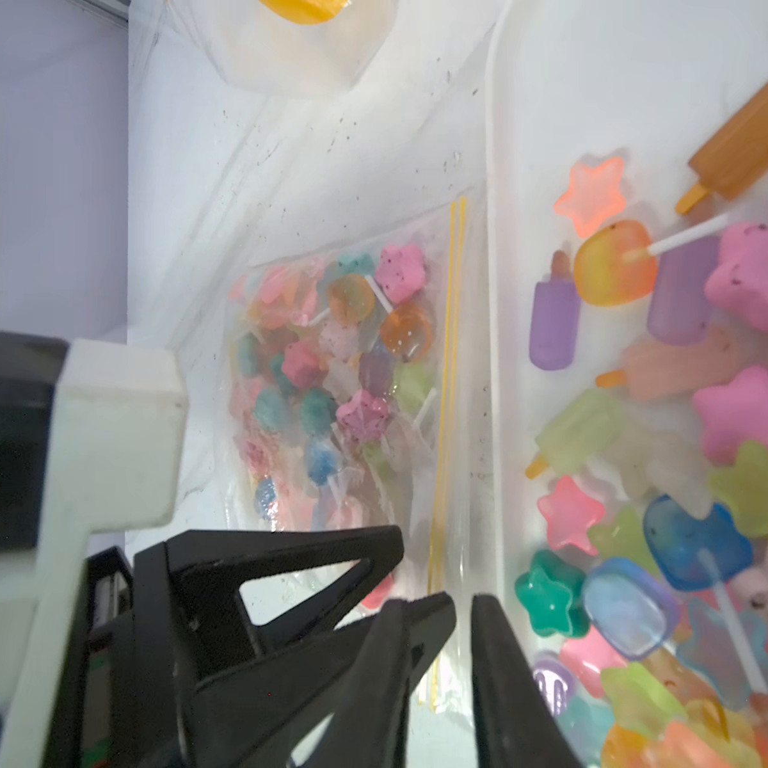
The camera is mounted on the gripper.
Prompt: Distance between end-effector fingertips and the ziploc bag at pixel (350, 329), in millimetres?
Response: Looks like 142 mm.

Prompt: Which direction along the image's vertical axis must the gripper shift to point at the white tray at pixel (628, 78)?
Response: Needs to go up.

Prompt: What's the range from the camera to the white tray, in millimetres?
Response: It's roughly 126 mm from the lens.

Prompt: Lateral offset direction of the white tray relative to the TCP: left or right?
Response: Right, no doubt.

